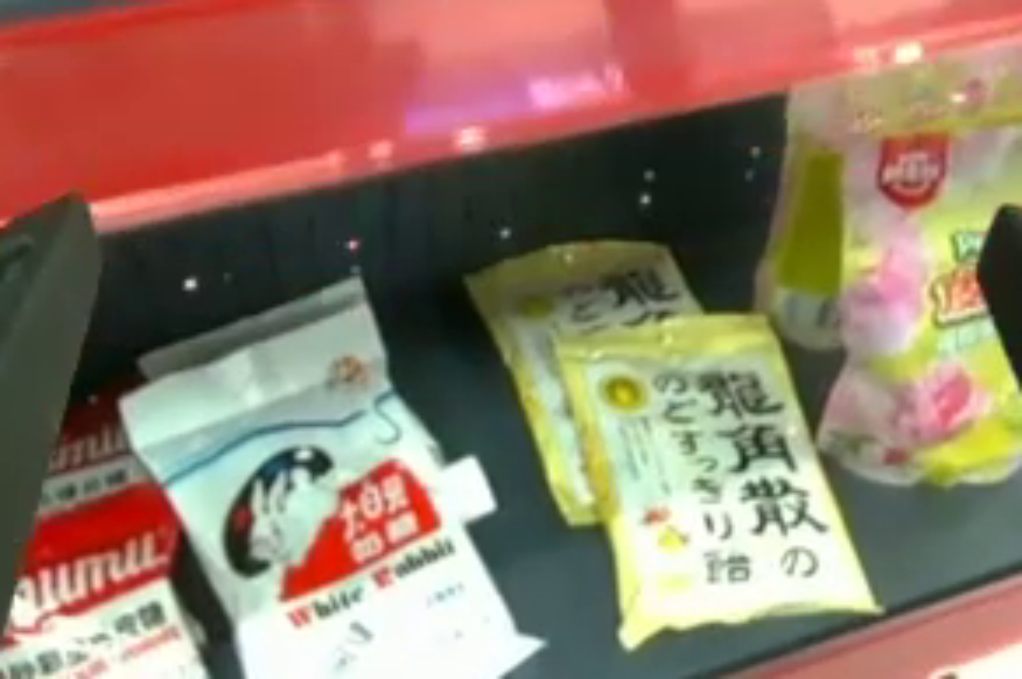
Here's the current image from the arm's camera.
Hey, how wide's the snack bags at (708, 484)? Tell me briefly. In reality, the snack bags at (708, 484) are 12.4 cm wide.
ok so the black shelf at (393, 47) and the snack bags at (708, 484), which one is further away from the camera in this shot
Use a full sentence. Between the black shelf at (393, 47) and the snack bags at (708, 484), the greater distance from the camera belongs to the snack bags.
